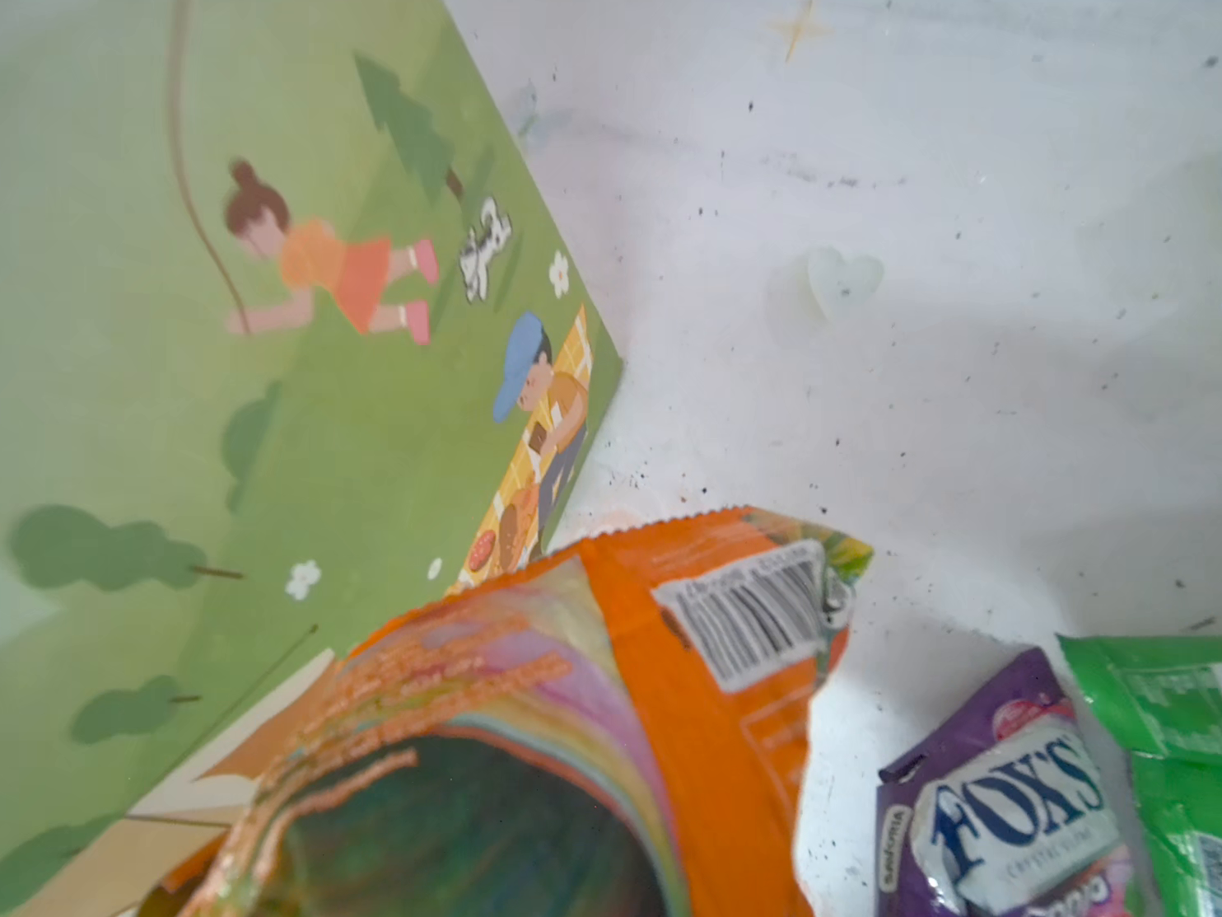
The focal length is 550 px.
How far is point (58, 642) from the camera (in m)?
0.087
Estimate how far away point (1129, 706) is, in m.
0.177
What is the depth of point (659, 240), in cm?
28.2
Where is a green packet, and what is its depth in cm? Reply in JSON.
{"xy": [1193, 712], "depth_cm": 16.3}
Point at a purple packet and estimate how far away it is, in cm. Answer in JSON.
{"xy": [1000, 849], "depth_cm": 14.8}
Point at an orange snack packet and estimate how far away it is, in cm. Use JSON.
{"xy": [534, 791], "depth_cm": 6.7}
